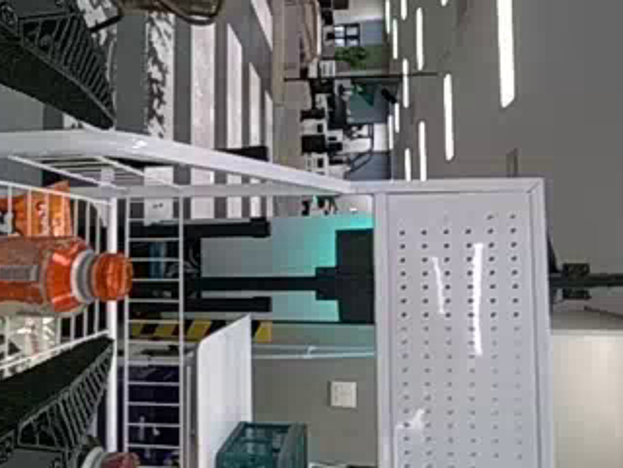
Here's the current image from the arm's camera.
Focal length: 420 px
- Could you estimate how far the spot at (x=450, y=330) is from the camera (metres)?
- It's about 0.500 metres away.
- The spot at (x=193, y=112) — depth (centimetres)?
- Roughly 323.7 centimetres from the viewpoint.
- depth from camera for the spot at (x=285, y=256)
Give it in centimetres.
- Looks like 218.7 centimetres.
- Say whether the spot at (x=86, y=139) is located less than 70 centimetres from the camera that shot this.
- yes
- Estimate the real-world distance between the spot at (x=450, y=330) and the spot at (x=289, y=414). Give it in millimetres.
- Roughly 1841 millimetres.
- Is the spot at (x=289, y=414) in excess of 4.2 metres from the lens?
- no
